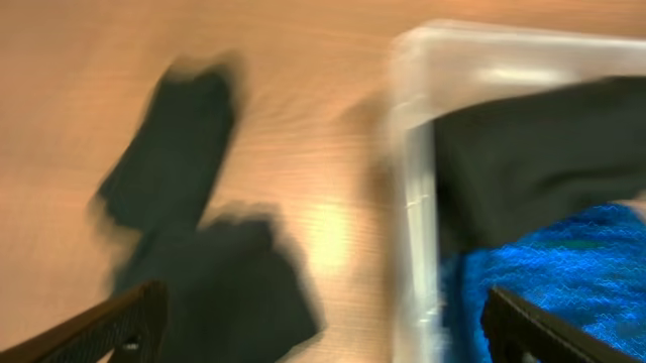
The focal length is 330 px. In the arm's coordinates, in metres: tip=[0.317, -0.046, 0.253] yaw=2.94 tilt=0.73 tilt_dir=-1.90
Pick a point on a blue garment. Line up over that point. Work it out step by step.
Blue garment: pixel (572, 266)
Spot straight below the gripper: (295, 280)
Error right in the image ≈ 0.234 m
Error up in the image ≈ 0.013 m
Image right, in the arm's axes = (cos(yaw), sin(yaw)) = (cos(2.94), sin(2.94)) = (-0.980, 0.200)
Image up, in the arm's axes = (-sin(yaw), cos(yaw)) = (-0.200, -0.980)
Move = error right × image right + error up × image up = 0.234 × (-0.980, 0.200) + 0.013 × (-0.200, -0.980) = (-0.232, 0.034) m
New position = tip + move = (0.317, -0.046) + (-0.232, 0.034) = (0.085, -0.012) m
Length of the move = √((-0.232)² + 0.034²) = 0.234 m
Lined up to begin with (within 0.02 m)? 0.234 ≥ 0.02, so no
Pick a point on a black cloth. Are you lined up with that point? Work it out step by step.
Black cloth: pixel (541, 151)
Spot straight below the gripper: (295, 280)
Error right in the image ≈ 0.192 m
Error up in the image ≈ 0.103 m
Image right, in the arm's axes = (cos(yaw), sin(yaw)) = (cos(2.94), sin(2.94)) = (-0.980, 0.200)
Image up, in the arm's axes = (-sin(yaw), cos(yaw)) = (-0.200, -0.980)
Move = error right × image right + error up × image up = 0.192 × (-0.980, 0.200) + 0.103 × (-0.200, -0.980) = (-0.209, -0.063) m
New position = tip + move = (0.317, -0.046) + (-0.209, -0.063) = (0.108, -0.109) m
Length of the move = √((-0.209)² + (-0.063)²) = 0.218 m
Lined up (within 0.02 m)? 0.218 ≥ 0.02, so no
